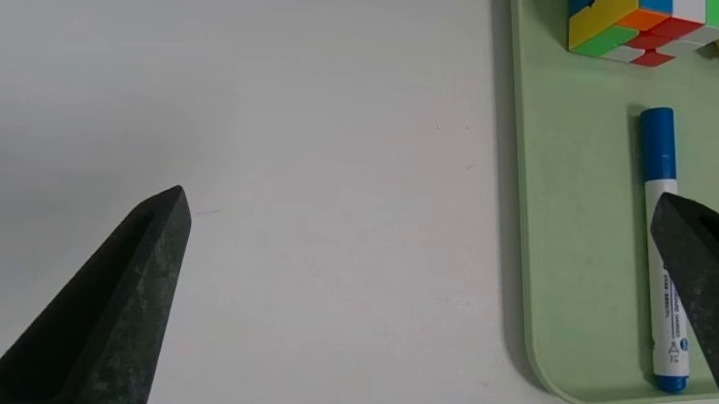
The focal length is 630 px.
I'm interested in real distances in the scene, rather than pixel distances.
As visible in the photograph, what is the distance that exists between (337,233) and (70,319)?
0.204 metres

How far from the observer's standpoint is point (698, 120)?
34.5 centimetres

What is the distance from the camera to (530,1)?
0.328 meters

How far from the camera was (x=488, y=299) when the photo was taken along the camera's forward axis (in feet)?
0.984

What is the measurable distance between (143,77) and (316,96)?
0.077 metres

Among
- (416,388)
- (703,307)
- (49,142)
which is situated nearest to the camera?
(703,307)

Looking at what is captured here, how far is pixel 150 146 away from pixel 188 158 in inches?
0.65

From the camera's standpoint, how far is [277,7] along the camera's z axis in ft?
0.974

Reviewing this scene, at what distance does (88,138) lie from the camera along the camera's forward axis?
0.877 ft

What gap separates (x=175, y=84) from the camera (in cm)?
28.0

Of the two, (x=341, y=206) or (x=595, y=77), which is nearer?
(x=341, y=206)

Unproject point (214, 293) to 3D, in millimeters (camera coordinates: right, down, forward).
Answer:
(-63, 40, 270)

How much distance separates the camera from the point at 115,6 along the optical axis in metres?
0.279

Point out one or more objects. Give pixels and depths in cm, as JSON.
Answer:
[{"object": "bench", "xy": [333, 312], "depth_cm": 28.1}]

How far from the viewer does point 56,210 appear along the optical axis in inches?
10.24

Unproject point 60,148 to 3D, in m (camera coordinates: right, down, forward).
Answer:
(-0.125, -0.022, 0.264)

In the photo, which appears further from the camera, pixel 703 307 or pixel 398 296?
pixel 398 296

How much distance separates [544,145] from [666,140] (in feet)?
0.211
